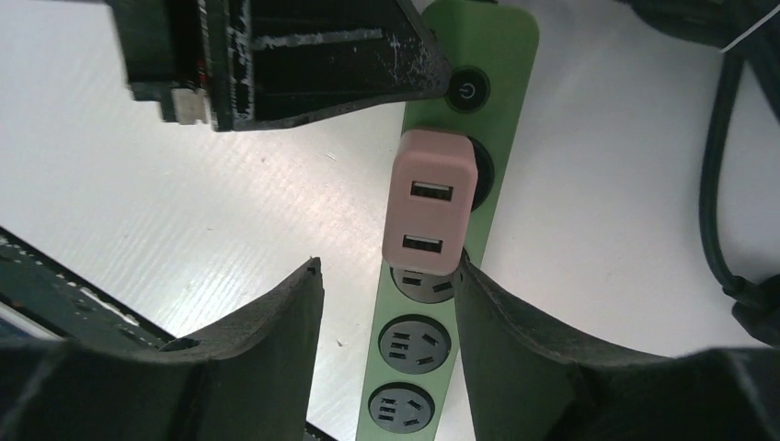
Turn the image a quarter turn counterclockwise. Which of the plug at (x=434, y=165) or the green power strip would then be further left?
the green power strip
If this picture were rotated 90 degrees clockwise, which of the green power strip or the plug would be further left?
the plug
